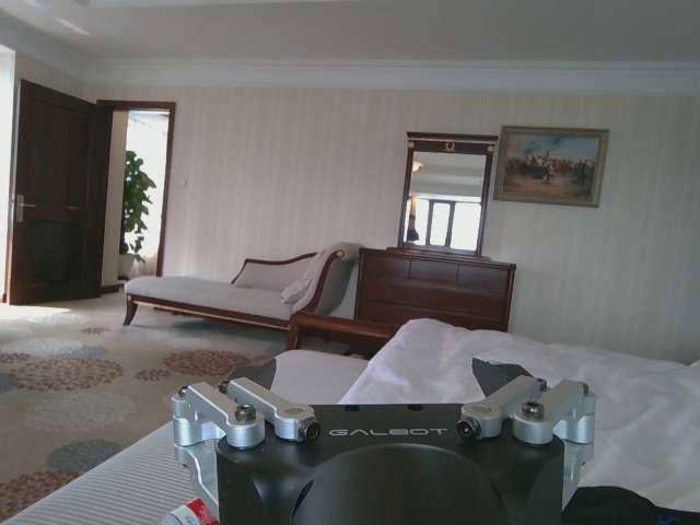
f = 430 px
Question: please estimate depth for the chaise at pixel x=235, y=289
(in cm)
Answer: 366.4cm.

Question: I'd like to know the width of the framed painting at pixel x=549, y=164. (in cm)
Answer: 78.8cm.

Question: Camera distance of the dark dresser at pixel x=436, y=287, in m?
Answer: 3.177m.

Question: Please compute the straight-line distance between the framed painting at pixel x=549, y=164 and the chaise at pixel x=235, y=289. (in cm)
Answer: 274.2cm.

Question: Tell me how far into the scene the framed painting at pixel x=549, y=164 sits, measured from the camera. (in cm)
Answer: 337.3cm.

